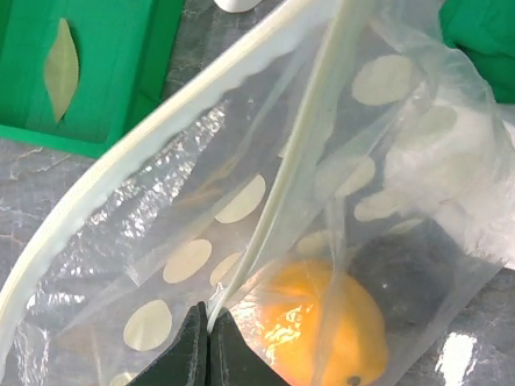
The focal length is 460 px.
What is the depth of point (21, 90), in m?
0.471
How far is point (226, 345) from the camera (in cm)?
10.6
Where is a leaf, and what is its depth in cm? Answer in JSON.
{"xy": [62, 63], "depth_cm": 44.6}
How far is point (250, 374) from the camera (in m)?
0.089
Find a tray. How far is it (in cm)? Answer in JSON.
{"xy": [0, 19], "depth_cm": 47.9}
